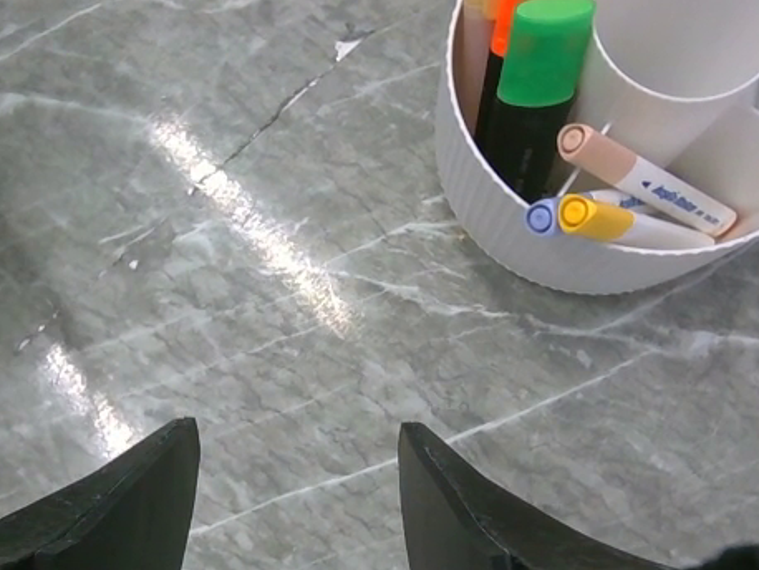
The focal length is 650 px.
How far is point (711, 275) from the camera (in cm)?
31.4
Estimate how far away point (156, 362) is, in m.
0.333
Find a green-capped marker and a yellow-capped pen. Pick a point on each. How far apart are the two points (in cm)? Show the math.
Green-capped marker: at (554, 25), depth ~ 20.6 cm
Yellow-capped pen: at (587, 217), depth ~ 20.2 cm
Offset in the image plane ~ 6.3 cm
Depth offset = 20.6 - 20.2 = 0.4 cm
Total distance = sqrt(offset in the image plane**2 + depth offset**2) = sqrt(6.3**2 + 0.4**2) = 6.3 cm
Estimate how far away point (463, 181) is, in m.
0.263
